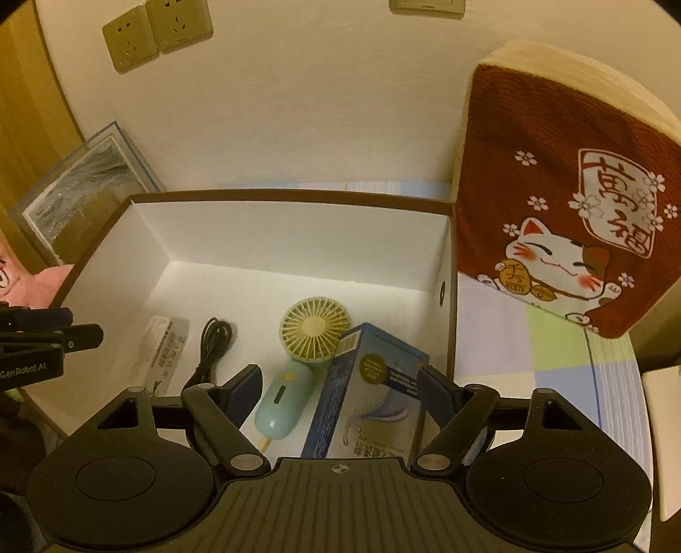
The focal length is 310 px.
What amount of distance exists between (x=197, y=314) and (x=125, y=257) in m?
0.11

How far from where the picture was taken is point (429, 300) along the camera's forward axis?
0.31 metres

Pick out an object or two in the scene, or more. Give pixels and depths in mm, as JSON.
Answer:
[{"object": "blue carton", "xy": [370, 391], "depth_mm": 206}, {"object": "fan", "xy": [315, 329], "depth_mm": 265}]

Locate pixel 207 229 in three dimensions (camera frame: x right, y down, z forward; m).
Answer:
(-0.138, -0.068, 0.309)

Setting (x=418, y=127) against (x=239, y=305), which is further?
(x=418, y=127)

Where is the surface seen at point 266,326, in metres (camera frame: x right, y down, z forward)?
(-0.073, 0.031, 0.309)

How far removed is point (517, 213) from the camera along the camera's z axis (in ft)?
0.76

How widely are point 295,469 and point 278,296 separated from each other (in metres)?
0.28

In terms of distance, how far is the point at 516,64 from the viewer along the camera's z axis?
0.499 ft

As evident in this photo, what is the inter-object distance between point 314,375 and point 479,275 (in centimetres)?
19.5

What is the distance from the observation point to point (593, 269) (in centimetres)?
21.7

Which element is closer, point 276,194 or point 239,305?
point 276,194

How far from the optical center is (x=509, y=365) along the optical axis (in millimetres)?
261

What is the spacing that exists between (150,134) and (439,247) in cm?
44.8

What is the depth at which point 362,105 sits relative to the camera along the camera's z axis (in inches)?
13.65

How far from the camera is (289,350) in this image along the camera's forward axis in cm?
25.9

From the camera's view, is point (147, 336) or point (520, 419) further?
point (147, 336)

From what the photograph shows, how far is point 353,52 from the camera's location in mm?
290
